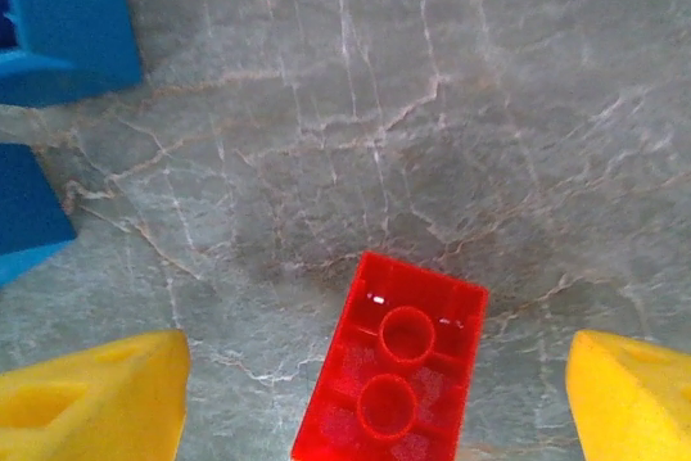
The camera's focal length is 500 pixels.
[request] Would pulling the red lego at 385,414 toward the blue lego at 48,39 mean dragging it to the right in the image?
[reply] no
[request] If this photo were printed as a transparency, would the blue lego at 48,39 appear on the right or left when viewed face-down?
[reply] right
